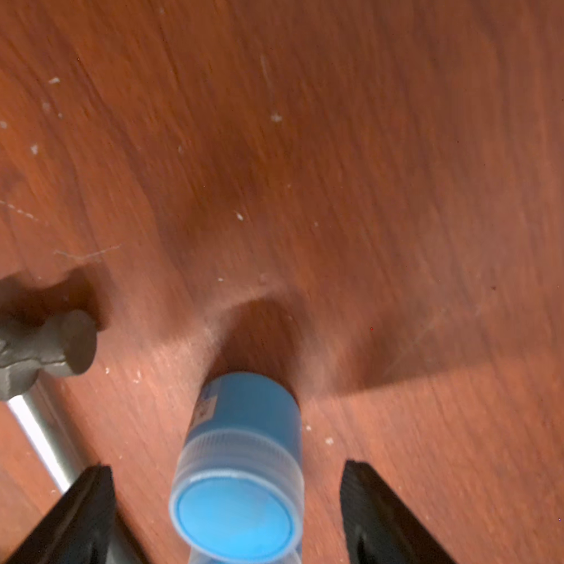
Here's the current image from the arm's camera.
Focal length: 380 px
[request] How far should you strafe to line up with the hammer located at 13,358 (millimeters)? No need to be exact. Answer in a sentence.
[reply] Measured left/right from the fingertips, the hammer located at 13,358 sits 60 millimeters to the left.
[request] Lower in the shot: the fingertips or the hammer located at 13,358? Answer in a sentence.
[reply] The fingertips are lower in the shot.
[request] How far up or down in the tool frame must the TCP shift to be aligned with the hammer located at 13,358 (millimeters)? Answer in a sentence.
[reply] The up/down move of the end effector in its own frame that lines it up with the hammer located at 13,358 is 23 millimeters up.
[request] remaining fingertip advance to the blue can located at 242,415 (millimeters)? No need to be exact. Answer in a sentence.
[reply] The blue can located at 242,415 lies ahead of the gripper tips, along the gripper axis, by 8 millimeters.
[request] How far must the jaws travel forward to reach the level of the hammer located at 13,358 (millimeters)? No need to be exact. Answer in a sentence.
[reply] Only counting the approach direction, the hammer located at 13,358 is forward of the fingertip plane by 19 millimeters.
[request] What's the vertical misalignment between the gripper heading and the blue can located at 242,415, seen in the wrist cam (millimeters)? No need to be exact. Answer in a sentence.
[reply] For the arm to point straight at the blue can located at 242,415, its up/down shift in the gripper's own frame is 15 millimeters up.
